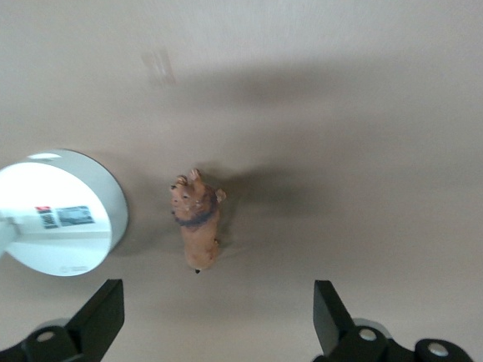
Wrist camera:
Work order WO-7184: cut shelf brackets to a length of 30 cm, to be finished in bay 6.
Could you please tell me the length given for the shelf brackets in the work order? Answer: The shelf brackets are to be cut to a length of 30 cm.
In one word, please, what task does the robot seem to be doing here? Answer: Grasping
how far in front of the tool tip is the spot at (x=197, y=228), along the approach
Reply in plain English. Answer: Around 3.2 inches to go.
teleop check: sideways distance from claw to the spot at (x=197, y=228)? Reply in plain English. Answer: Something like 0.9 inches left.
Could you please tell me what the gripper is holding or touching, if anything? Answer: Nothing
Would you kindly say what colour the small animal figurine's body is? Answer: The figurine's body is orange-brown.
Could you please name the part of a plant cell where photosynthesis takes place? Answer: The chloroplast
